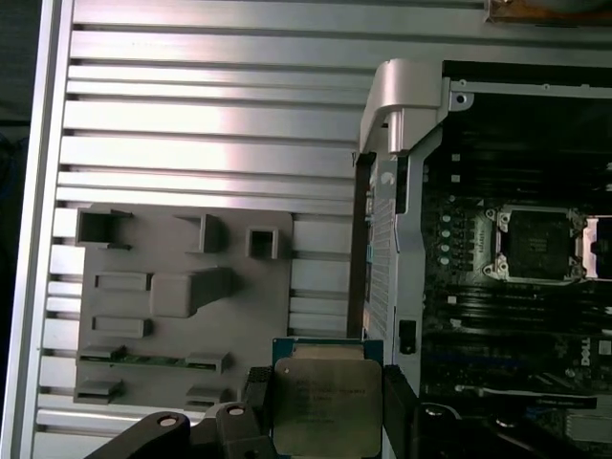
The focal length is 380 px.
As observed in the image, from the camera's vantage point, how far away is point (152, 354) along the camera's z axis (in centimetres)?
39.1

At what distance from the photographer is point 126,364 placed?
373 mm

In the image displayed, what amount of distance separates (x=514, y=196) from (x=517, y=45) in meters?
0.17

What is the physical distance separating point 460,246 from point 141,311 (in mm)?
330

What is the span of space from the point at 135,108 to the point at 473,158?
0.36m

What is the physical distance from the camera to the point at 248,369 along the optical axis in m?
0.39

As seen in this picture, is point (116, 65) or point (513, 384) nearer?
point (513, 384)

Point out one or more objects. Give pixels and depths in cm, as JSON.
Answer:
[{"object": "grey plastic fixture", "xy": [182, 306], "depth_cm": 25.2}, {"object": "cpu", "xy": [325, 405], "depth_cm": 14.8}]

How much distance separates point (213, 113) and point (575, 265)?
0.40 m

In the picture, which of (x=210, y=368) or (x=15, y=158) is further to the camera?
(x=15, y=158)

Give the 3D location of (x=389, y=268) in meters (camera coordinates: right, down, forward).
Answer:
(0.056, 0.023, 0.248)

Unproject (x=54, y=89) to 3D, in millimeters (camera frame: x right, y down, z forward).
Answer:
(-280, -161, 420)

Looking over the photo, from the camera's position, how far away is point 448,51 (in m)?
0.40

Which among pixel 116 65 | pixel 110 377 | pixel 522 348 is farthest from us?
pixel 116 65

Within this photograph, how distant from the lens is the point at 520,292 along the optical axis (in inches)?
14.35

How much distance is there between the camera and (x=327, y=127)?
404mm

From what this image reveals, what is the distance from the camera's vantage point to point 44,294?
1.331 feet

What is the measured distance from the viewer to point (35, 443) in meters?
0.40
